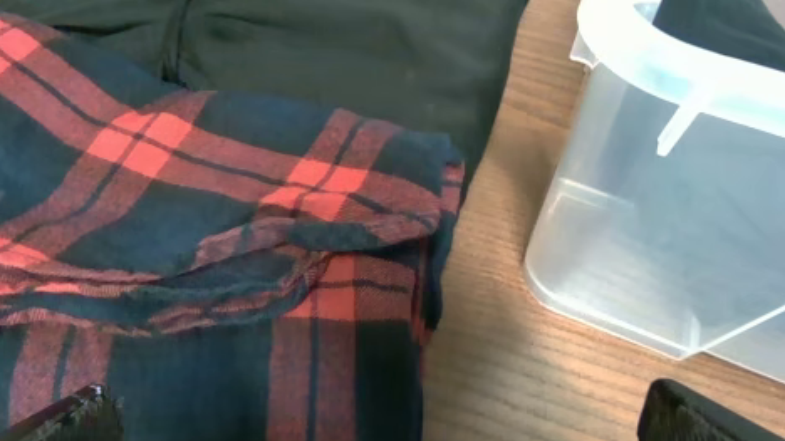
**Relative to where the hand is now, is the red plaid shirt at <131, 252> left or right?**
Left.

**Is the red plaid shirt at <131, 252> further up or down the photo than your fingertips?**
Up.

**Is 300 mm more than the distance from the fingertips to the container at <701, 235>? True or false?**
true

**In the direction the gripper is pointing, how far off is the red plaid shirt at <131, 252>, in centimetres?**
Roughly 10 cm.

